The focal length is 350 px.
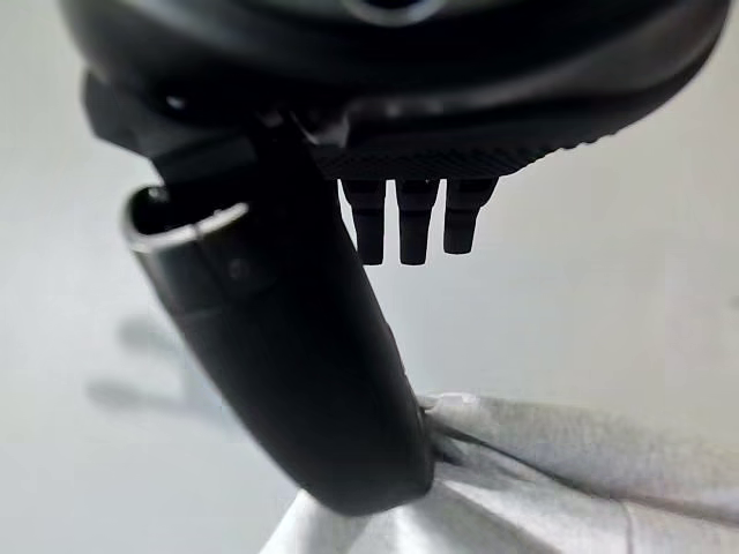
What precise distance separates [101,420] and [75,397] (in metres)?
0.05

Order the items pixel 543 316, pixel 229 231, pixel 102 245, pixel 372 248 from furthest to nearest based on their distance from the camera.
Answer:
1. pixel 102 245
2. pixel 543 316
3. pixel 372 248
4. pixel 229 231

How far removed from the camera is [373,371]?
0.243 ft

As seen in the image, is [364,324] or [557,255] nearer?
[364,324]

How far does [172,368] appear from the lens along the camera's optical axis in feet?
1.46

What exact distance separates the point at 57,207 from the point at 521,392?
0.66m

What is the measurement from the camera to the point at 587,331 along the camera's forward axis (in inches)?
14.99

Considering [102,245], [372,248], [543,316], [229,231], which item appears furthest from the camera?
[102,245]

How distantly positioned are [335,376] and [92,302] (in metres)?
0.54

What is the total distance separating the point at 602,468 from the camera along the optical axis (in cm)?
15.2

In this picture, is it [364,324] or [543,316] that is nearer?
[364,324]

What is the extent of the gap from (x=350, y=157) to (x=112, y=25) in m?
0.04

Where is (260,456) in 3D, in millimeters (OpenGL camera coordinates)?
(-129, -199, -414)

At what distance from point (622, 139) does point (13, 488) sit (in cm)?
89.6

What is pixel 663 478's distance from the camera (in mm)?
152

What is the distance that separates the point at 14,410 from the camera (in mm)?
475

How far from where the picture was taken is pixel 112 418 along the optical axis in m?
0.45

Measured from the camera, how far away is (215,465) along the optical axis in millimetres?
425

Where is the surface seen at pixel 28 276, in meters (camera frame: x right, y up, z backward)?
(-0.482, 0.018, -0.490)

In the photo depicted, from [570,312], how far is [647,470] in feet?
0.85

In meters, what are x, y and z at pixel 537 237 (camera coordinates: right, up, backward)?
(0.190, 0.058, -0.393)

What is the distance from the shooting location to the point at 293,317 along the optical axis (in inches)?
2.40

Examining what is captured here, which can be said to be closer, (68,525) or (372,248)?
(372,248)
